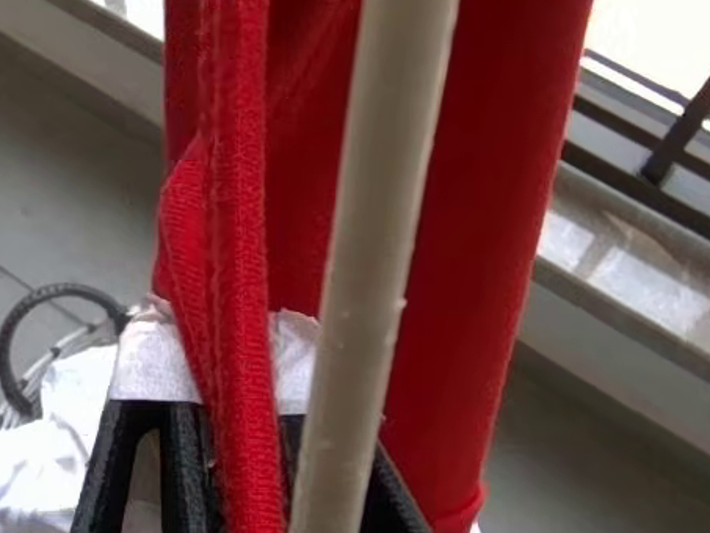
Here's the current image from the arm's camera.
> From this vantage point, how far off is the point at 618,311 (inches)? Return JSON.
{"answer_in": 38.1}
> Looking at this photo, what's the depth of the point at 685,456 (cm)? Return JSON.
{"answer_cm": 114.6}
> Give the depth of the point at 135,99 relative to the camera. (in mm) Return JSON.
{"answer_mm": 1250}
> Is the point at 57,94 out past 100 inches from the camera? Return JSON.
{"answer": false}
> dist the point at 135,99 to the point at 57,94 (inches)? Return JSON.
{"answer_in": 6.8}
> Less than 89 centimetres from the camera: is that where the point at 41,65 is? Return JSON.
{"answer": false}
